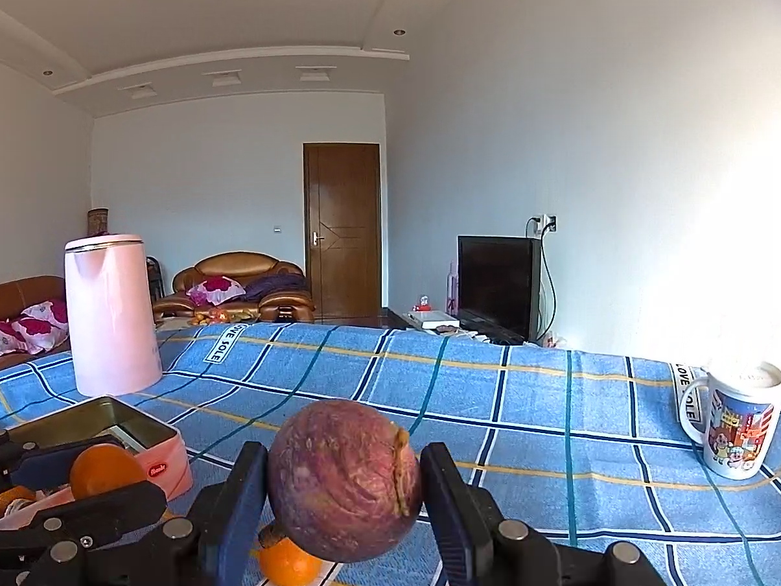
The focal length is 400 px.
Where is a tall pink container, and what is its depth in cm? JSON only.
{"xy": [104, 269], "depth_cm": 44.3}
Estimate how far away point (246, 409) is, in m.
0.443
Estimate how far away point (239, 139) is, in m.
3.966
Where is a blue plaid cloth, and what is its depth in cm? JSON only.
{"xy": [576, 441], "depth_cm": 33.3}
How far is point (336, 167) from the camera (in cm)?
426.5
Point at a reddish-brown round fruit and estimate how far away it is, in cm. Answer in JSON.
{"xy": [342, 465], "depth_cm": 9.7}
